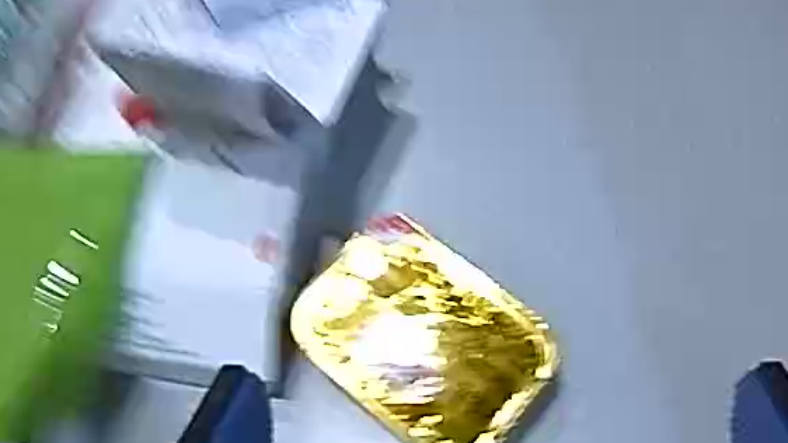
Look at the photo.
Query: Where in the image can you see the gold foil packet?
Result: (425, 349)
